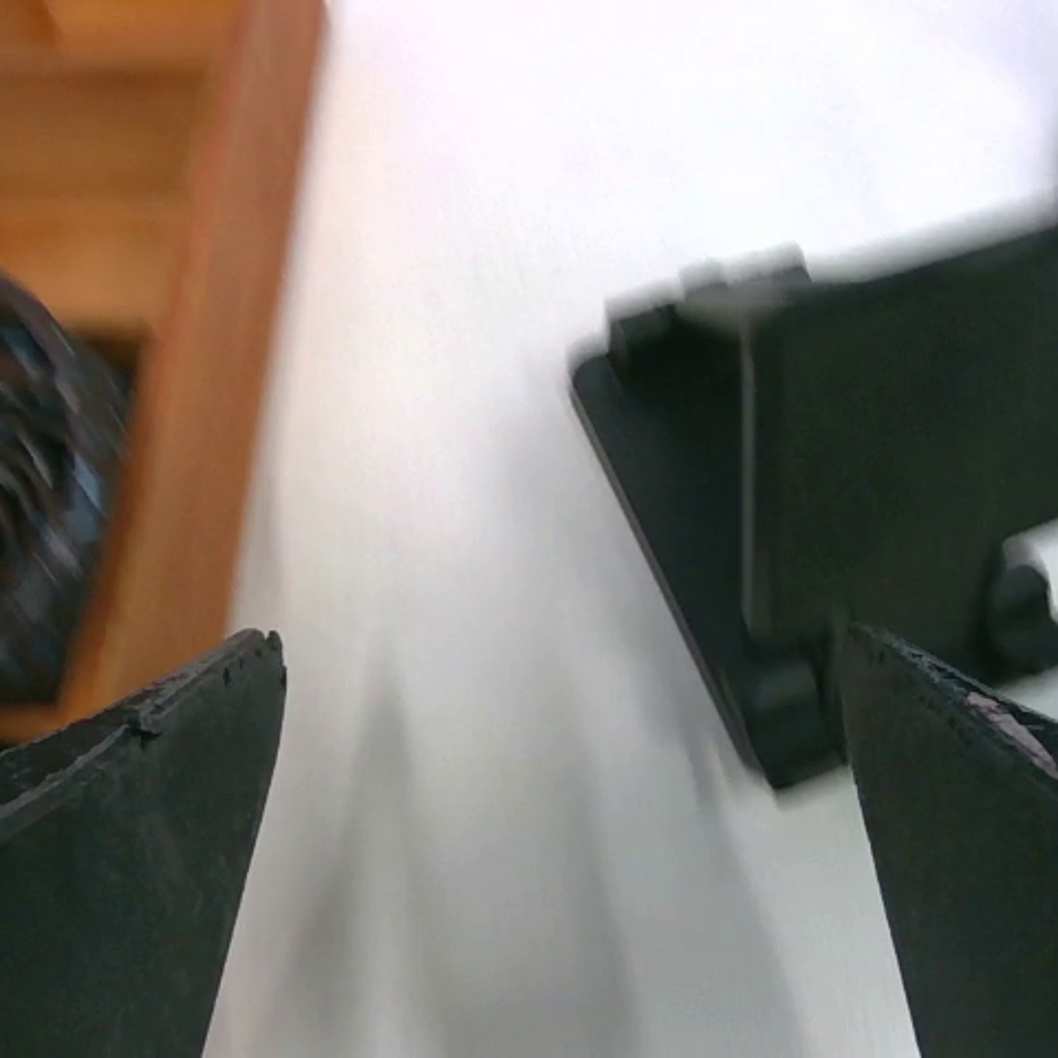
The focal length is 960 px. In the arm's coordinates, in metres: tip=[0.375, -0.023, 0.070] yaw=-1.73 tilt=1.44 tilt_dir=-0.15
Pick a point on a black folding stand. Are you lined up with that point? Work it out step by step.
Black folding stand: at (849, 428)
Spot straight below the gripper: (577, 761)
Error right in the picture ~ 0.041 m
Error up in the picture ~ 0.017 m
Picture right, in the arm's axes = (cos(yaw), sin(yaw)) = (cos(-1.73), sin(-1.73)) = (-0.159, -0.987)
Picture up, in the arm's axes = (-sin(yaw), cos(yaw)) = (0.987, -0.159)
Move = error right * picture right + error up * picture up = 0.041 * (-0.159, -0.987) + 0.017 * (0.987, -0.159) = (0.010, -0.043) m
Target = tip + move = (0.375, -0.023) + (0.010, -0.043) = (0.385, -0.066) m
Distance to move = sqrt(0.010**2 + (-0.043)**2) = 0.044 m
Lined up (within 0.02 m)? 0.044 >= 0.02, so no
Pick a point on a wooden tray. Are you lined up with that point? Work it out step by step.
Wooden tray: at (62, 137)
Spot straight below the gripper: (577, 761)
Error right in the picture ~ -0.132 m
Error up in the picture ~ 0.156 m
Picture right, in the arm's axes = (cos(yaw), sin(yaw)) = (cos(-1.73), sin(-1.73)) = (-0.159, -0.987)
Picture up, in the arm's axes = (-sin(yaw), cos(yaw)) = (0.987, -0.159)
Move = error right * picture right + error up * picture up = -0.132 * (-0.159, -0.987) + 0.156 * (0.987, -0.159) = (0.175, 0.105) m
Target = tip + move = (0.375, -0.023) + (0.175, 0.105) = (0.550, 0.082) m
Distance to move = sqrt(0.175**2 + 0.105**2) = 0.204 m
Lined up (within 0.02 m)? 0.204 >= 0.02, so no
